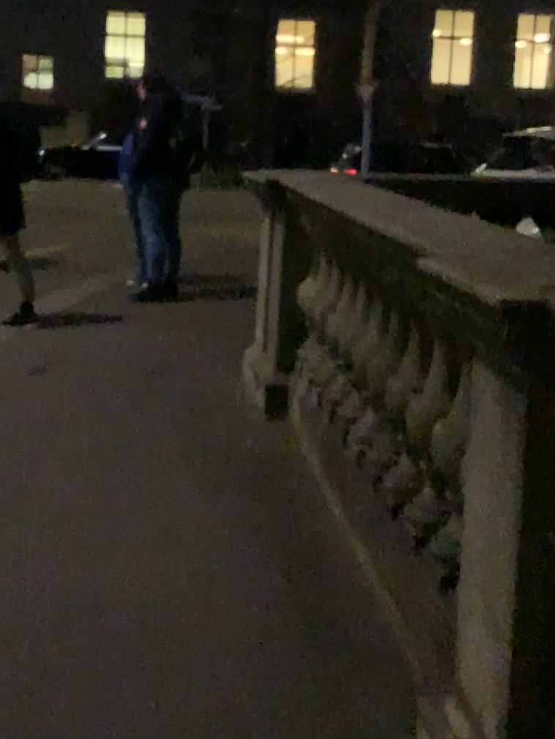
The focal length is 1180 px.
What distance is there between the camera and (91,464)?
14.5 ft

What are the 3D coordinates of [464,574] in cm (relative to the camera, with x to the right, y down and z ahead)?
(34, 38, 224)

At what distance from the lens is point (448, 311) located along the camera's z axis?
2.52 meters

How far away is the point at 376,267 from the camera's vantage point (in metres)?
3.65

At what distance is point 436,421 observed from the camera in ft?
10.4

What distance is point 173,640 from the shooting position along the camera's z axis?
3025 millimetres

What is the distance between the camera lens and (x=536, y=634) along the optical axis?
6.98 feet

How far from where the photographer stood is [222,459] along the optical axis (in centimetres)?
459

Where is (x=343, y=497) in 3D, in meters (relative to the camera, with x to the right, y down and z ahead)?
(0.22, 0.42, 3.98)

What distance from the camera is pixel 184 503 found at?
4.06 m

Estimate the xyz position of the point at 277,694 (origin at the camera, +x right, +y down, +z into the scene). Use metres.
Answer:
(0.00, 0.75, 2.79)

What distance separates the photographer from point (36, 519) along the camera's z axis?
3.83m
